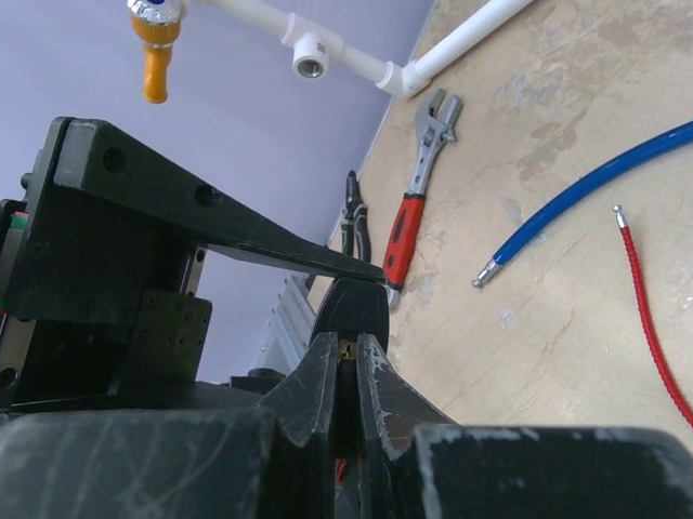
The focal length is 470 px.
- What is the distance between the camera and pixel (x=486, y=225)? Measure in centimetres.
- About 43.4cm
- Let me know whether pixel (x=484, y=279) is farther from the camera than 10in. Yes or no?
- Yes
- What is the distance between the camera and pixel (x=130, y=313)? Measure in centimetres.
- About 17.2cm
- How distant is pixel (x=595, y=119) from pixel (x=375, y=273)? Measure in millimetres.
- About 274mm
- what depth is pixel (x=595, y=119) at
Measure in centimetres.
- About 35.9cm
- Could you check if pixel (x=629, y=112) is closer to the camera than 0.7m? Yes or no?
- Yes
